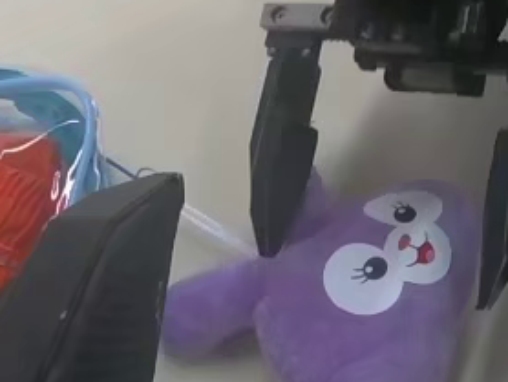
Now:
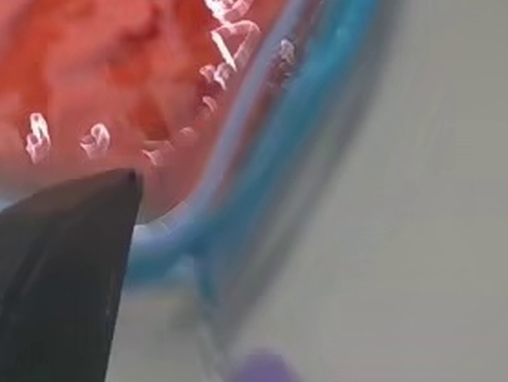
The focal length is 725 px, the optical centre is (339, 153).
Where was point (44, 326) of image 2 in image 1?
on the gripper
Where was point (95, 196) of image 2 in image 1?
on the gripper
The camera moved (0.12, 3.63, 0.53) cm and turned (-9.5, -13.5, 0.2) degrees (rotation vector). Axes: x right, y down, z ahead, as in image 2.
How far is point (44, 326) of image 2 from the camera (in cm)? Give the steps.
Match in image 1: it moves with the camera, so can't triangulate
Depth by eye ≈ 6.9 cm
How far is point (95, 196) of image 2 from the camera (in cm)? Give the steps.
Match in image 1: it moves with the camera, so can't triangulate
Depth by eye ≈ 8.6 cm
